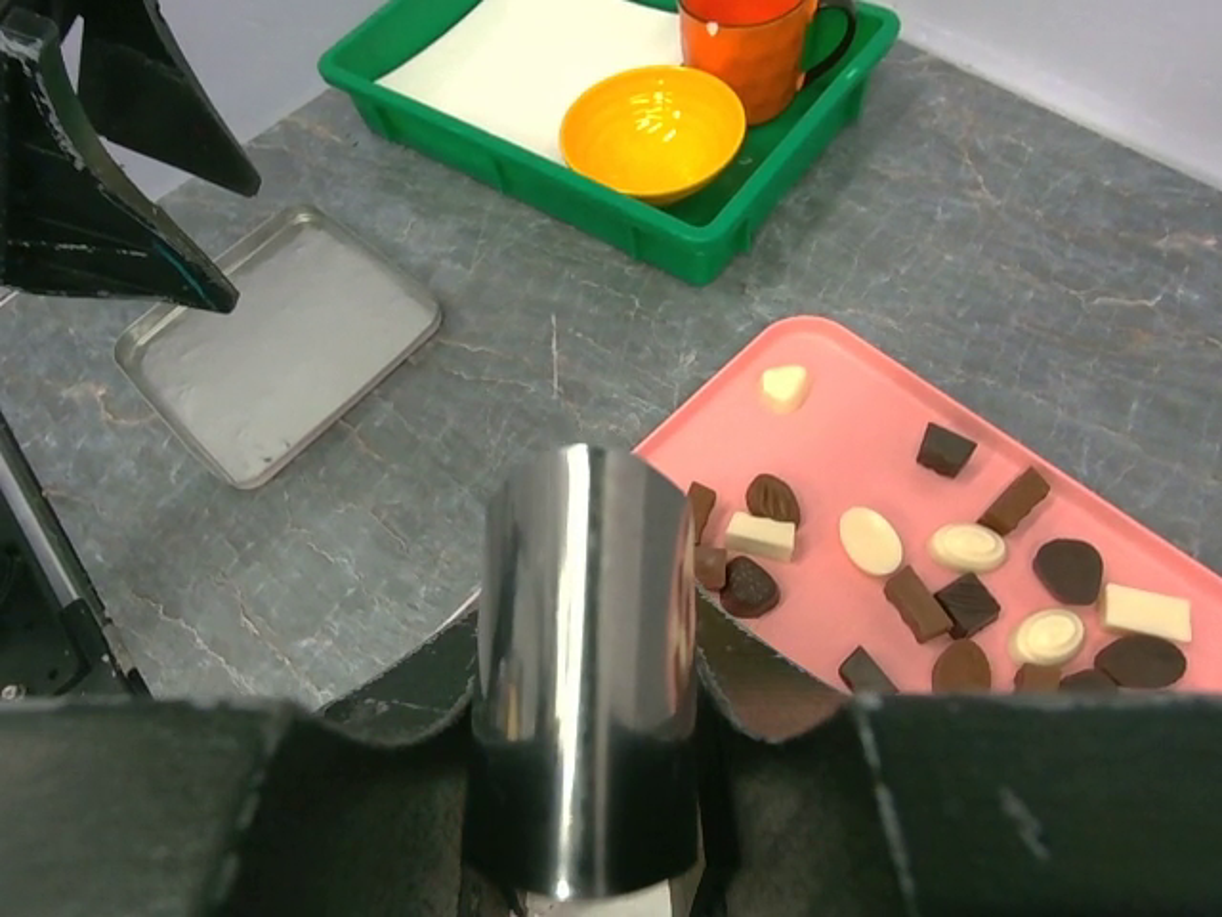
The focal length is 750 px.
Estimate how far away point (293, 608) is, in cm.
43.3
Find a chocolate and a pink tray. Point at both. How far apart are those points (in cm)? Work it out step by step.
Chocolate: at (905, 591), depth ≈ 37.4 cm
Pink tray: at (846, 447), depth ≈ 43.0 cm
Offset across the image ≈ 7.4 cm
Depth offset = 43.0 − 37.4 = 5.6 cm
Distance = √(offset across the image² + depth offset²) = √(7.4² + 5.6²) = 9.3 cm
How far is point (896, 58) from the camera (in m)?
0.580
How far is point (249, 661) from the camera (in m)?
0.422
